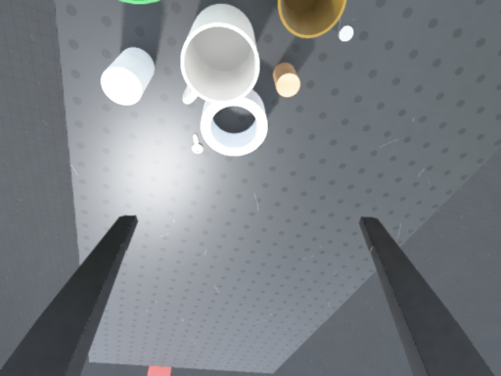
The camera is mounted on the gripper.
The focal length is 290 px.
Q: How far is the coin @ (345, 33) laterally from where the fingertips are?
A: 137 mm to the right or so.
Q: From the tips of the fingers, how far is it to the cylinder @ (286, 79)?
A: 325 mm from the fingertips.
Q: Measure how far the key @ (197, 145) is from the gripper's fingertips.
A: 410 mm away.
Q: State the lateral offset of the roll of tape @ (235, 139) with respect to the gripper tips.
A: 26 mm to the left, more or less.
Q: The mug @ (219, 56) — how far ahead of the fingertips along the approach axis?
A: 355 mm in the pointing direction.
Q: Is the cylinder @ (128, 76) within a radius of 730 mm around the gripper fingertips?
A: yes
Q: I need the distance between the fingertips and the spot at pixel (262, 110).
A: 335 mm in a straight line.
